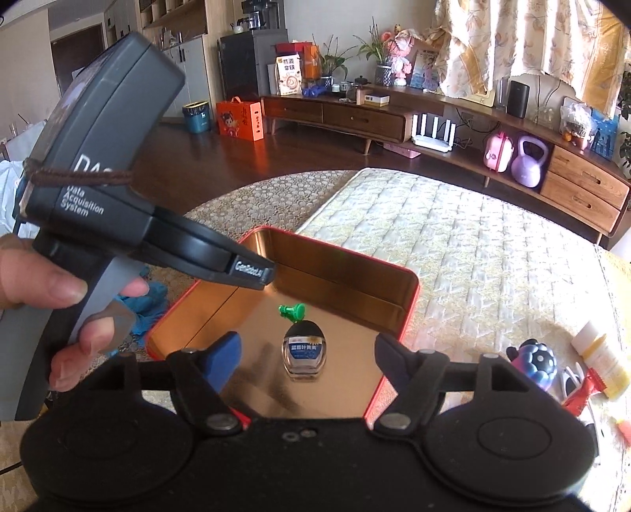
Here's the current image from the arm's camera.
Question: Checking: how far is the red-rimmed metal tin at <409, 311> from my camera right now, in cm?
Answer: 22.4 cm

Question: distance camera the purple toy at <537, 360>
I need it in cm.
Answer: 19.1 cm

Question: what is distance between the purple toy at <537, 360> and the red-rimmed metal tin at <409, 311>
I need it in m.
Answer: 0.133 m

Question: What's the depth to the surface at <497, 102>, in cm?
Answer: 122.9 cm

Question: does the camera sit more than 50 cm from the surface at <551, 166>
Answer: Yes

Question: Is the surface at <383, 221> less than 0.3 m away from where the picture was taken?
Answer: No

